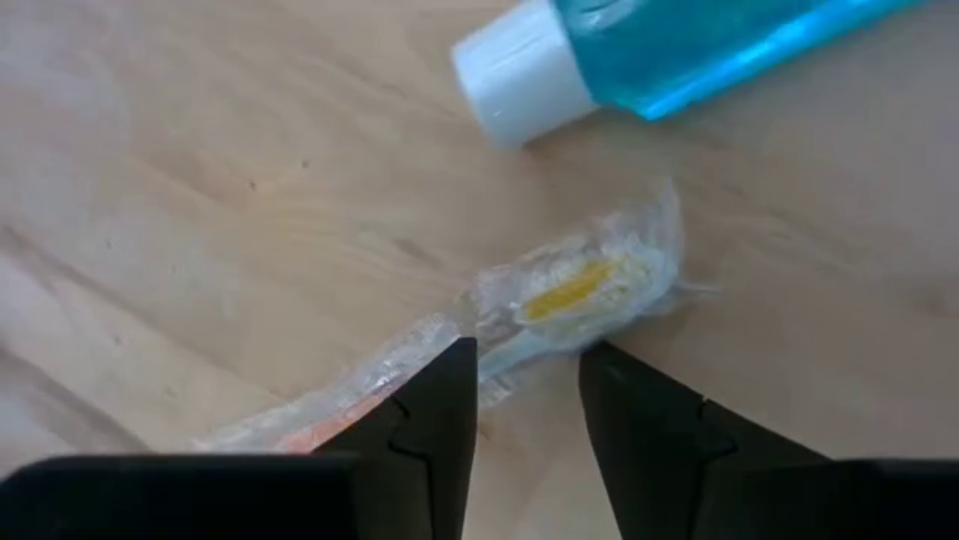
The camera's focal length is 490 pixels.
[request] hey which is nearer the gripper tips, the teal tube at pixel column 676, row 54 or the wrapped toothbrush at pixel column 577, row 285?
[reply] The wrapped toothbrush.
